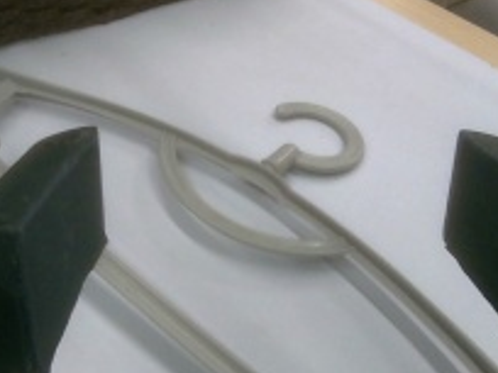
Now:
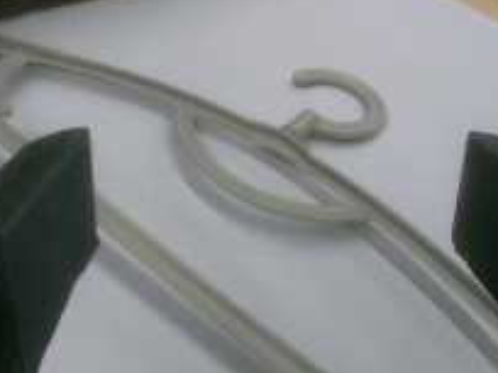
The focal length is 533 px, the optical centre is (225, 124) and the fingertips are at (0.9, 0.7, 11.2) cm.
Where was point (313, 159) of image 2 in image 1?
[292, 193]
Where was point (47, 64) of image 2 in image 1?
[35, 95]
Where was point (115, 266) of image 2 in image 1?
[97, 299]
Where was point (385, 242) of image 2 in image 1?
[361, 277]
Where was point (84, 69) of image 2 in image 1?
[72, 100]
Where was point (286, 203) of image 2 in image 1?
[265, 237]
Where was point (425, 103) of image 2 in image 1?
[403, 137]
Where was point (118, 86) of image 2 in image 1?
[104, 118]
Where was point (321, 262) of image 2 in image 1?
[298, 295]
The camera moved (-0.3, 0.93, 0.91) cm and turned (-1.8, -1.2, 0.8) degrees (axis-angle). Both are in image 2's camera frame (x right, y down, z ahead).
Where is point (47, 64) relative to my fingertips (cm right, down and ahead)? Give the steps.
Match in image 1: (35, 95)
Lens distortion: small
With the camera's turn undone = (35, 95) rotated by (1.8, 1.2, -0.8) degrees = (47, 81)
Parallax in y = 81 - 64 = 17 px
Pixels from centre = 81 - 124 = -43 px
Depth = (focal length · move down - pixels from centre · move ahead) / parallax = (533 · 0.93 - (-43) · 0.91) / 17 = (495.69 - (-39.13)) / 17 = 534.82 / 17 = 31.5 cm
Right of the camera = (x - centre x) · depth / focal length = (47 - 225) · 31.5 / 533 = -10.5 cm
Down from the camera = (y - centre y) · depth / focal length = (64 - 124) · 31.5 / 533 = -3.5 cm
From the fingertips = (right, down, depth) - fingertips = (-10.5, -3.5, 31.5) - (0.9, 0.7, 11.2) = (-11.4, -4.2, 20.3) cm
Would the fingertips close on that exact spot? no
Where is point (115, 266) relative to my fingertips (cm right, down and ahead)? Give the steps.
Match in image 1: (97, 299)
Lens distortion: small
With the camera's turn undone = (97, 299) rotated by (1.8, 1.2, -0.8) degrees = (112, 282)
Parallax in y = 282 - 266 = 16 px
Pixels from centre = 282 - 124 = 158 px
Depth = (focal length · move down - pixels from centre · move ahead) / parallax = (533 · 0.93 - 158 · 0.91) / 16 = (495.69 - 143.78) / 16 = 351.91 / 16 = 22.0 cm
Right of the camera = (x - centre x) · depth / focal length = (115 - 225) · 22.0 / 533 = -4.5 cm
Down from the camera = (y - centre y) · depth / focal length = (266 - 124) · 22.0 / 533 = 5.9 cm
From the fingertips = (right, down, depth) - fingertips = (-4.5, 5.9, 22.0) - (0.9, 0.7, 11.2) = (-5.4, 5.2, 10.8) cm
Would the fingertips close on that exact spot? no
